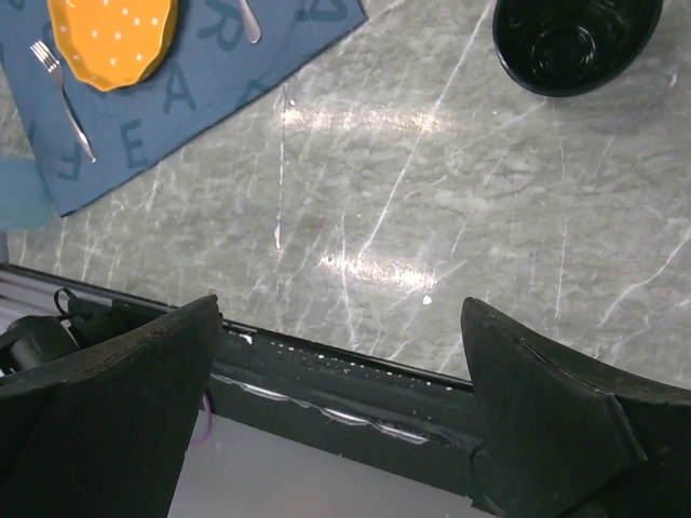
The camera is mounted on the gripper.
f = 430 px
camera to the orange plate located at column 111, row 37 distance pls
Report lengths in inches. 19.9 inches
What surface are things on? A grey marble-patterned tabletop
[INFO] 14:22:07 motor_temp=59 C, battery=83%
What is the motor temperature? The motor temperature is 59 C.
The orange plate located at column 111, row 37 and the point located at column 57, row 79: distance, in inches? 4.7 inches
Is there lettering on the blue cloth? Yes, the blue cloth has letters on it.
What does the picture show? A gripper's dark fingers are over a grey marbled surface with a dark bowl-like container, and a blue cloth holding a dotted plate and cutlery.
